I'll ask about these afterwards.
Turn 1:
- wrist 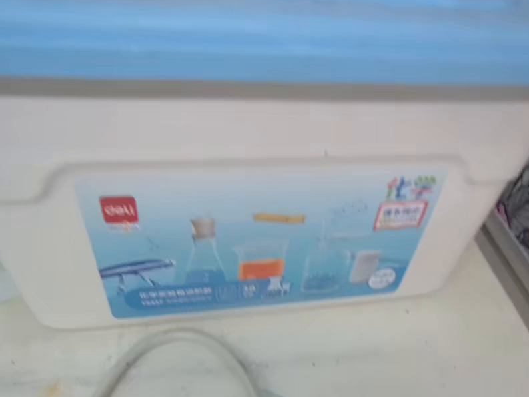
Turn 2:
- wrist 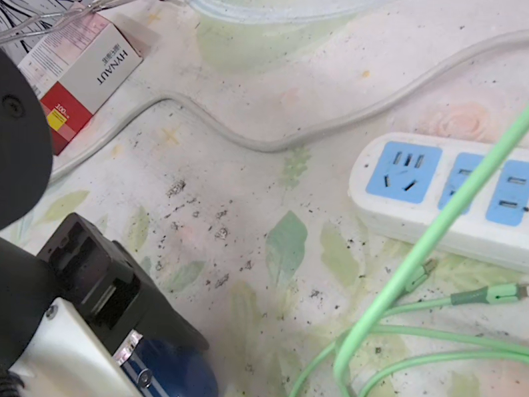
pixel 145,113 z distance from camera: 45.3 centimeters.
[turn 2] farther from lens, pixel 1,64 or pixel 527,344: Pixel 527,344.
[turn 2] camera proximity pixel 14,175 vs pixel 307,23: Pixel 14,175.
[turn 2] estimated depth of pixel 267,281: 28.6 centimeters.
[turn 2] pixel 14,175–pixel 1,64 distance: 3.3 centimeters.
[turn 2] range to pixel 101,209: 41.0 centimeters.
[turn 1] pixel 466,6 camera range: 19.6 centimeters.
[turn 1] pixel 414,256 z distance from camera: 27.0 centimeters.
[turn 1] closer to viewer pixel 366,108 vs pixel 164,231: Pixel 366,108.
